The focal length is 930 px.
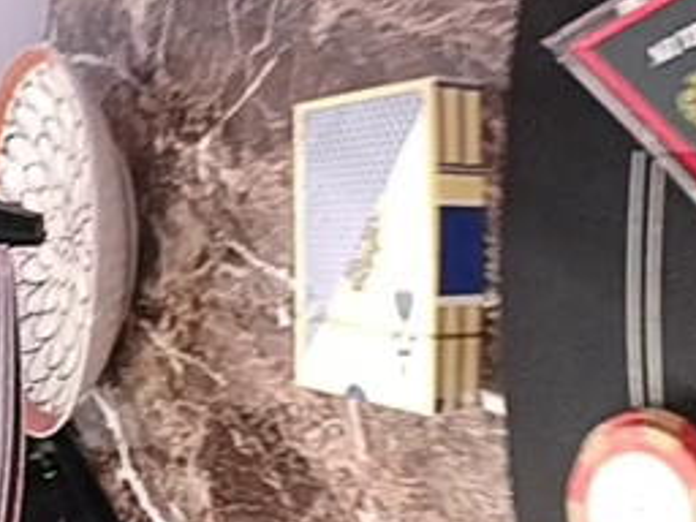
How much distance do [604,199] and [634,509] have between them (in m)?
0.07

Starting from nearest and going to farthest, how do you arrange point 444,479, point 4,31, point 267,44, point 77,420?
point 444,479 → point 267,44 → point 77,420 → point 4,31

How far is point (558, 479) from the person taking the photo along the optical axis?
23.2 cm

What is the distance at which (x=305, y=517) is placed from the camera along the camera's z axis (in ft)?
1.08

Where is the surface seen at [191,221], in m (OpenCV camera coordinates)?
(-0.067, -0.017, 0.395)

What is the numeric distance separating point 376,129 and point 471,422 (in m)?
0.09

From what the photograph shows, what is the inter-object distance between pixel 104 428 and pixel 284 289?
0.19 m

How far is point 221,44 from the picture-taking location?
1.214 feet

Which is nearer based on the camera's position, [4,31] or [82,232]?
[82,232]

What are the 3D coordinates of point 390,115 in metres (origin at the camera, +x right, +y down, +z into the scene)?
(0.012, -0.040, 0.258)

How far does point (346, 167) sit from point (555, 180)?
6.8cm

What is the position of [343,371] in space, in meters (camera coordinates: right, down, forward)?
(-0.001, 0.033, 0.276)

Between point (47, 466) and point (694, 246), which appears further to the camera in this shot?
point (47, 466)

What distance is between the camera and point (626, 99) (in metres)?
0.21

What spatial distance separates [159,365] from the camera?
1.386ft

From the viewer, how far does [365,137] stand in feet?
0.87

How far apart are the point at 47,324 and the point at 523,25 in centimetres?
36.2

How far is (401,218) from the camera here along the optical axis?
0.834ft

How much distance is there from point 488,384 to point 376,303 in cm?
3.9

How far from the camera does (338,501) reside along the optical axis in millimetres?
313

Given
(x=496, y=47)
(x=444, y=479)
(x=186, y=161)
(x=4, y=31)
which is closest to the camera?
(x=496, y=47)

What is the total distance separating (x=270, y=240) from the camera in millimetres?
345

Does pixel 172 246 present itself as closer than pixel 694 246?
No
